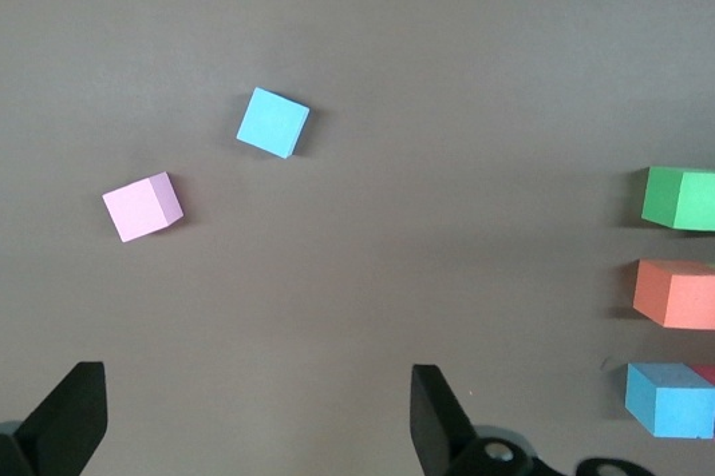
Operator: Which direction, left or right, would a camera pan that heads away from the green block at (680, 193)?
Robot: left
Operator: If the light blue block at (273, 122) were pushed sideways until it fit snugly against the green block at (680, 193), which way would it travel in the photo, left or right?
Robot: right
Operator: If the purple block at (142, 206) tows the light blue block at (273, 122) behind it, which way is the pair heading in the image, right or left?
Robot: left
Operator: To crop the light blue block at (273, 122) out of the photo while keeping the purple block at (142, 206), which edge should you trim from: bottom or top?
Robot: top
